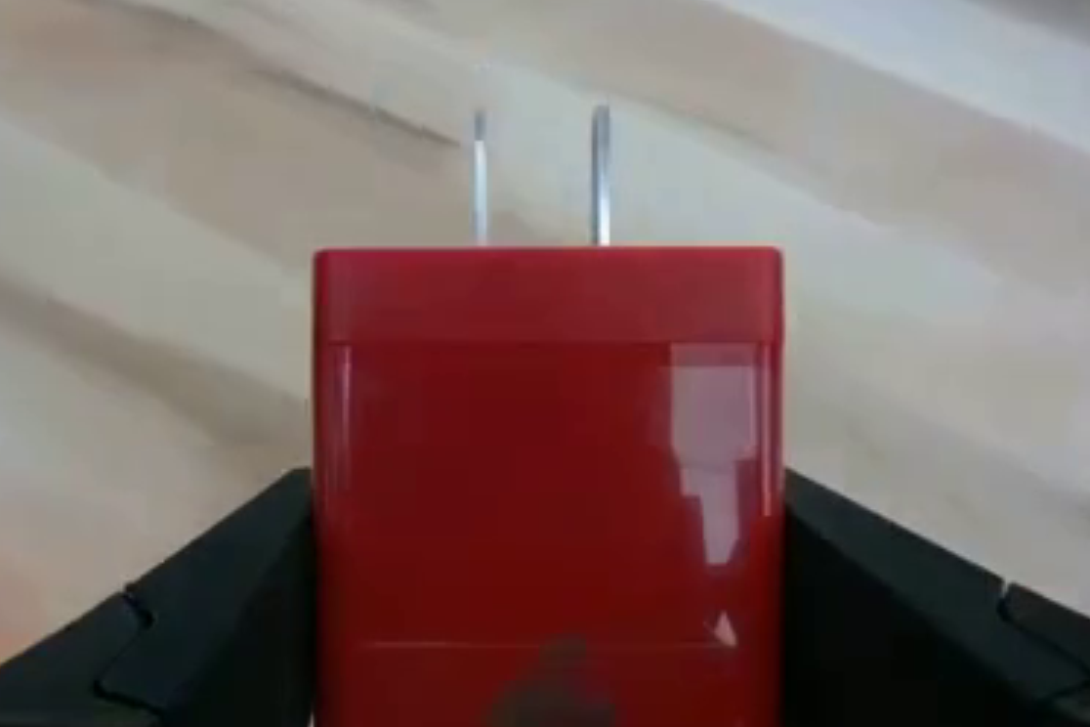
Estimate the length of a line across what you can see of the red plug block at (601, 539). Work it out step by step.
Actual size ≈ 4.4 cm
Opposite edges: (320, 539), (780, 539)
Size in pixels = 780 - 320 = 460 px
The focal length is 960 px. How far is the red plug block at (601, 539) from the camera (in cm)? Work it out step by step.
Distance from the camera = focal length × actual size / size in pixels = 960 × 4.4 / 460 = 9.2 cm
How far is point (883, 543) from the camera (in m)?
0.083
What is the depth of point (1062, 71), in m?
0.276
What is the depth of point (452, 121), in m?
0.299
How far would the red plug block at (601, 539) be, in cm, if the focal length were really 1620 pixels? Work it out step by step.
Distance from the camera = focal length × actual size / size in pixels = 1620 × 4.4 / 460 = 15.5 cm
